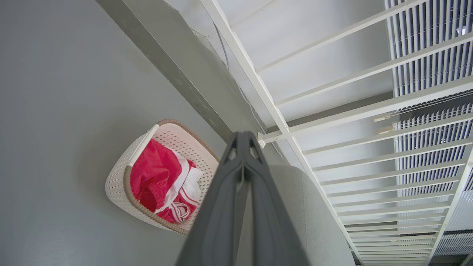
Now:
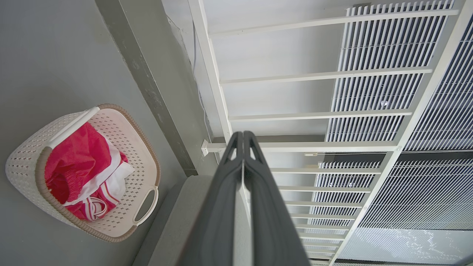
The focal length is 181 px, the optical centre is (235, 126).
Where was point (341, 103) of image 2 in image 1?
[403, 46]
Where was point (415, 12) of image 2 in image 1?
out of view
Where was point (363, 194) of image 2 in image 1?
[463, 147]
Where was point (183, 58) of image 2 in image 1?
[216, 61]
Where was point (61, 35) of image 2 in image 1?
[116, 76]
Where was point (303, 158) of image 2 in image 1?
[373, 124]
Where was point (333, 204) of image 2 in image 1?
[425, 168]
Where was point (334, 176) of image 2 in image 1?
[418, 134]
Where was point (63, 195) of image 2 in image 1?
[152, 205]
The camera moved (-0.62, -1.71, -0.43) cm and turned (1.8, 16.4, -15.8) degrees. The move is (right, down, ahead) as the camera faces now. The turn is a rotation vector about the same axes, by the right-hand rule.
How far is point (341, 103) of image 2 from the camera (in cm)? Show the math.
Match in image 1: (403, 46)
Lens distortion: too large to triangulate
Depth: about 79.6 cm
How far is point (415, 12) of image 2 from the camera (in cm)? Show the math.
Match in image 1: out of view, so can't triangulate
Depth: about 53.4 cm
